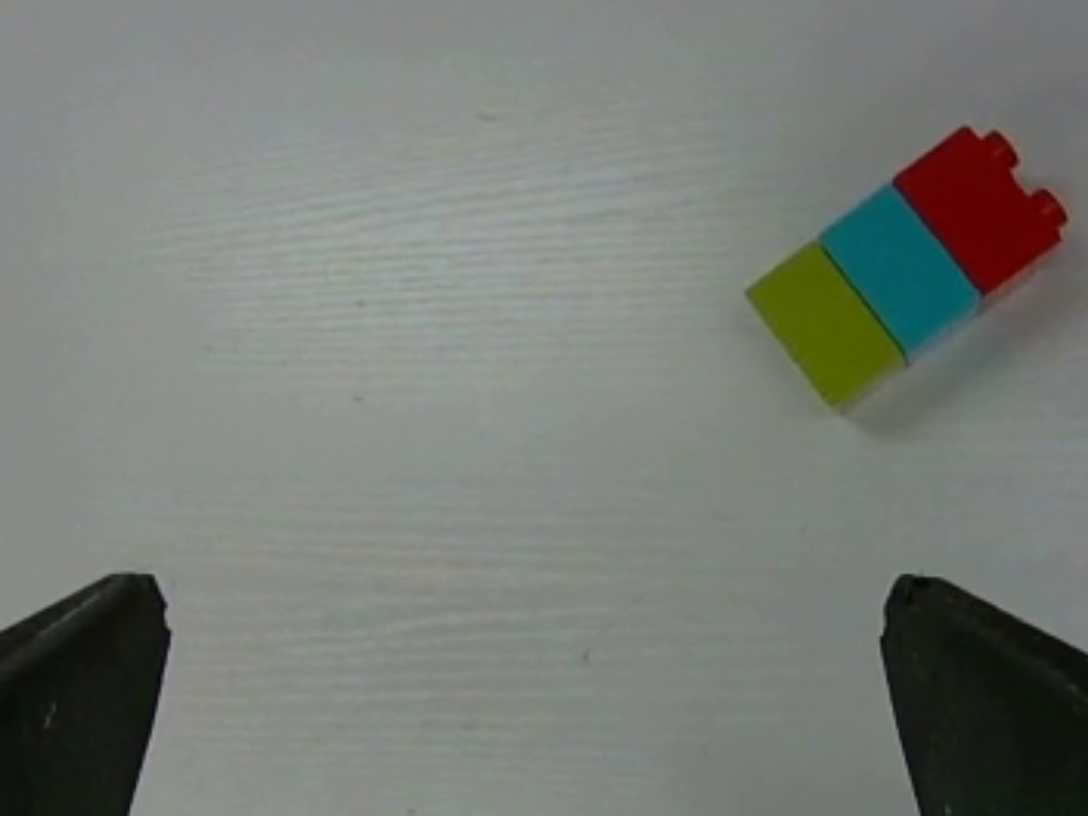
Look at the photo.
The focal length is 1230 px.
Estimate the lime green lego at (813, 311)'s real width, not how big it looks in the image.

approx. 1.8 centimeters

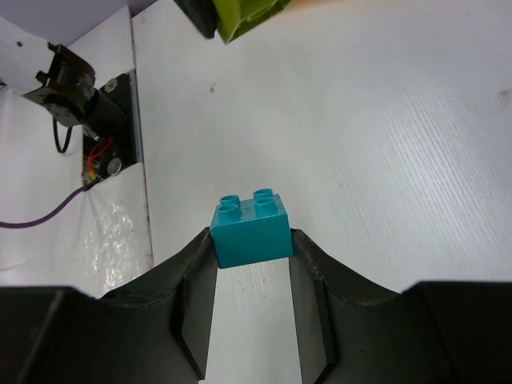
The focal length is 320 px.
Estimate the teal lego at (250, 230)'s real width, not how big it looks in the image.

approx. 3.2 centimeters

